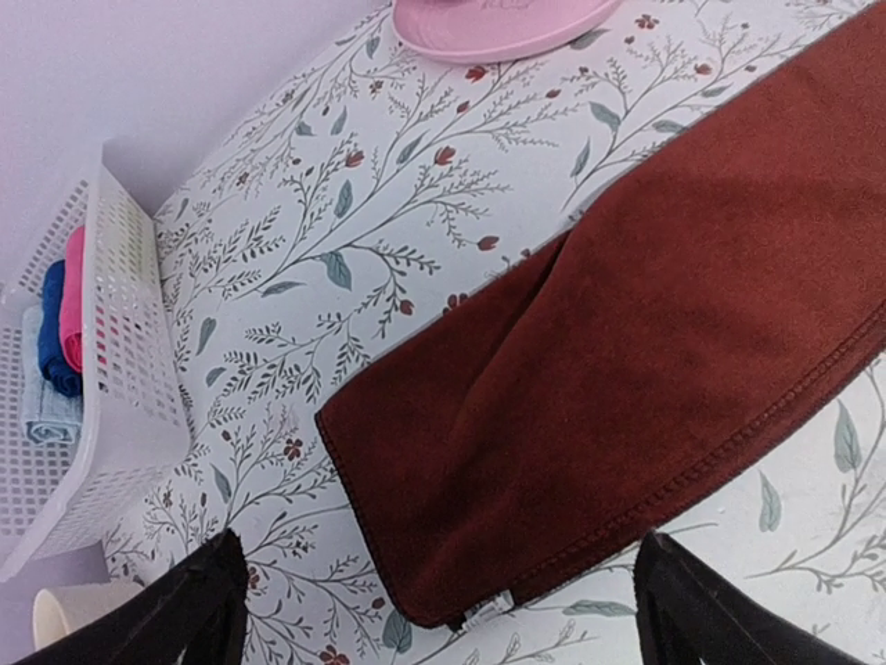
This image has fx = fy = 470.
how much left or right till im lined up with the white basket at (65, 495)
[metres]
Roughly 0.210 meters left for the white basket.
Which direction and how far sideways to align the fingertips with the towel at (616, 377)? [metres]
About 0.076 meters right, I think.
Determine the axial distance between the fingertips and the white basket. [metres]
0.073 meters.
